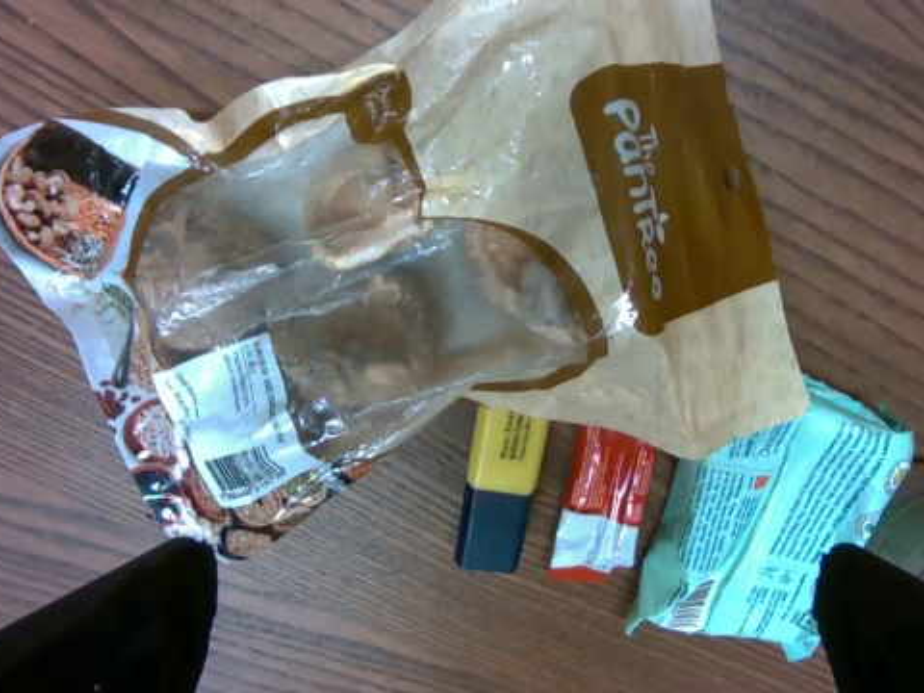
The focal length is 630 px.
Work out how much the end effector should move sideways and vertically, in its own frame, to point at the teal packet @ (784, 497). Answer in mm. It's 90 mm to the right and 65 mm down.
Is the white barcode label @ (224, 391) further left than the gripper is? Yep.
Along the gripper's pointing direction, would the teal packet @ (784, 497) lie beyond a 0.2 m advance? Nope.
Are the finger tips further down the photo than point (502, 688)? Nope.
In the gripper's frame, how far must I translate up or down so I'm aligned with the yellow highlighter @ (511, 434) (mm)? Move 45 mm down.
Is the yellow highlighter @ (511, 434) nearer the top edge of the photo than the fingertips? Yep.
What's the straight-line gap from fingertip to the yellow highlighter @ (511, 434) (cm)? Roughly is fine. It measures 12 cm.
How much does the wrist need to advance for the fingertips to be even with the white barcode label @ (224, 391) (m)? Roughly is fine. It's 0.09 m.
